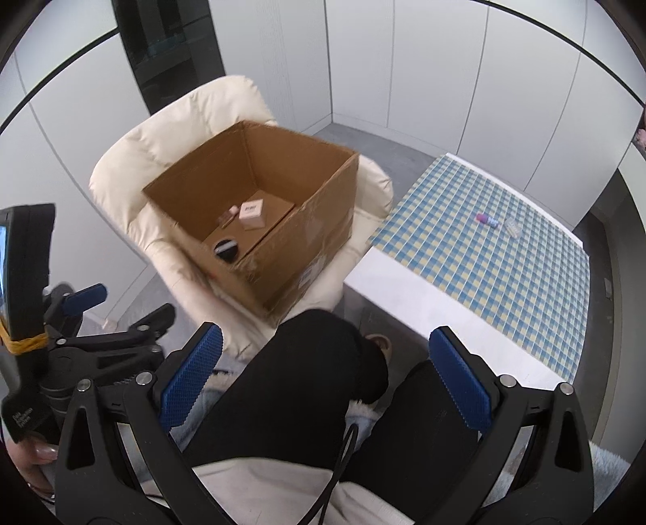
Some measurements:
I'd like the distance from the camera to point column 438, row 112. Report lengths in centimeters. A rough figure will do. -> 111 cm
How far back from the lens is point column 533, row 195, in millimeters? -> 1069 mm
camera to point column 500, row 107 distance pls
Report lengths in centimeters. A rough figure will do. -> 85 cm
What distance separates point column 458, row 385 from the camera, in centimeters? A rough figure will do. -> 8 cm
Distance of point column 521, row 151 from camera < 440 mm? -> no
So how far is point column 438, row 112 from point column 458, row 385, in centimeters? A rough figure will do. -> 147 cm
